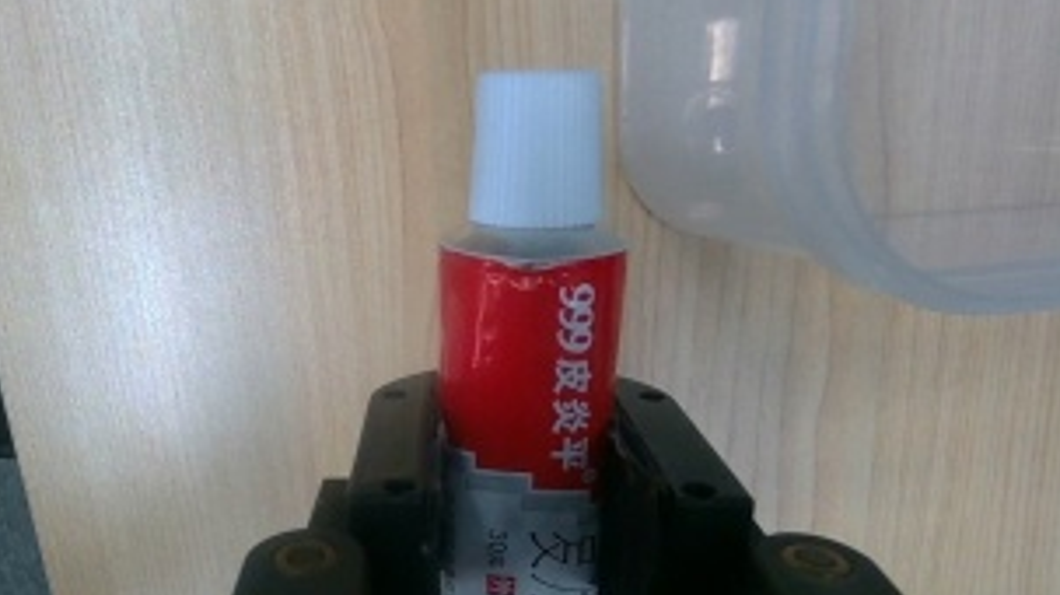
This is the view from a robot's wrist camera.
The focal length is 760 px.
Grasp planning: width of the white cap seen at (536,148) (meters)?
0.014 m

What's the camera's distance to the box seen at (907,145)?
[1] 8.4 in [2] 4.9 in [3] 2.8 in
1

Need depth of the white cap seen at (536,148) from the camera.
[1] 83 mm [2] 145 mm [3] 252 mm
1

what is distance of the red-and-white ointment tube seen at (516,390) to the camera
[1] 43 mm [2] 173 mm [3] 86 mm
3

